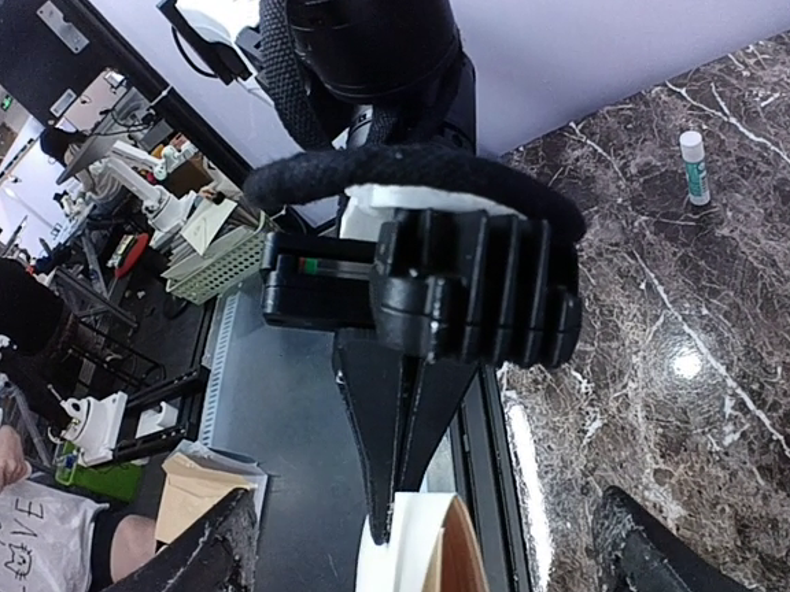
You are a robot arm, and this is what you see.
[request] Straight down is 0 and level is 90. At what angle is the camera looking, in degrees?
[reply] 49°.
